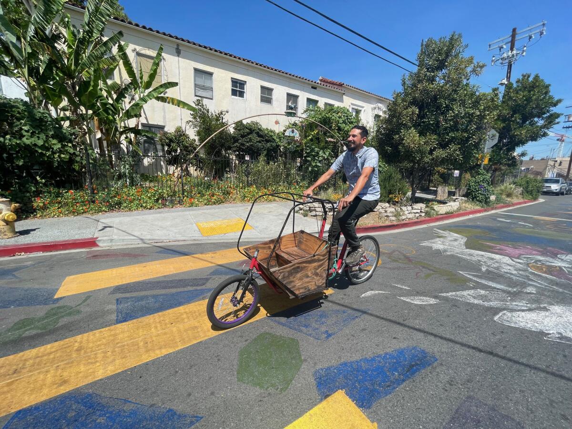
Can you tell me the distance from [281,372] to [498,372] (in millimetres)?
1903

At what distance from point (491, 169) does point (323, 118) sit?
14053 mm

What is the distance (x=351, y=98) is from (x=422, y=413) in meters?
24.1

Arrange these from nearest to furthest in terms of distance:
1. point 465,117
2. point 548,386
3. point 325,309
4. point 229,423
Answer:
point 229,423 → point 548,386 → point 325,309 → point 465,117

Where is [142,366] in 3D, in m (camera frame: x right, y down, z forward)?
(-1.25, 1.33, 2.37)

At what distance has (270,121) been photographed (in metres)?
18.2

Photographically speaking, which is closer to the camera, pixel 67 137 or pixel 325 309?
pixel 325 309

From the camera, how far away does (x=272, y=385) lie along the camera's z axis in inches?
85.9

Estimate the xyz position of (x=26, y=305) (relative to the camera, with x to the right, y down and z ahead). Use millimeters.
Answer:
(-3180, 1120, 3320)

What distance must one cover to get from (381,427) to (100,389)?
2.12 meters

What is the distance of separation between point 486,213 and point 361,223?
8.31 metres

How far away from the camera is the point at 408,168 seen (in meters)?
11.6

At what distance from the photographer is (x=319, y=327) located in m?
2.99

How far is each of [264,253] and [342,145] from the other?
11889 mm

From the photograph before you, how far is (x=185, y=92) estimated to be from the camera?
1492cm

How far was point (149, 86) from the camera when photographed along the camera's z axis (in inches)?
408

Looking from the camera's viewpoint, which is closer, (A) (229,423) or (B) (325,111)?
(A) (229,423)

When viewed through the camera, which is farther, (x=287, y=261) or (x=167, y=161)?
(x=167, y=161)

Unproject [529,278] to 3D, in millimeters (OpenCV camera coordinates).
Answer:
(4107, 1082, 4566)

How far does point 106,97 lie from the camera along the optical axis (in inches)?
381

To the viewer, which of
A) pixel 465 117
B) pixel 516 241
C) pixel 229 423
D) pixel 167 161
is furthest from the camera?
pixel 167 161

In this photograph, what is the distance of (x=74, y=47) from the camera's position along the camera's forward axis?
26.8 feet

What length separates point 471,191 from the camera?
14414 millimetres
